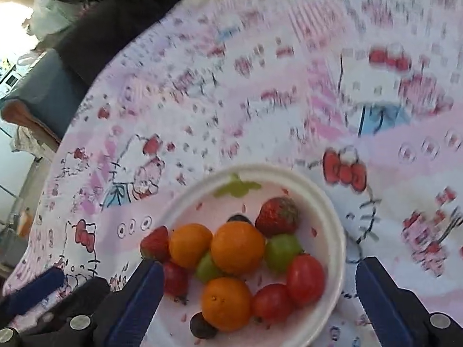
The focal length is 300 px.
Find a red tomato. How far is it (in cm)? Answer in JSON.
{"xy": [305, 279], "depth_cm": 20.2}
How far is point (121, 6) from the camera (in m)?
0.799
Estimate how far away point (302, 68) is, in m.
0.361
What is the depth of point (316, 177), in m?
0.261
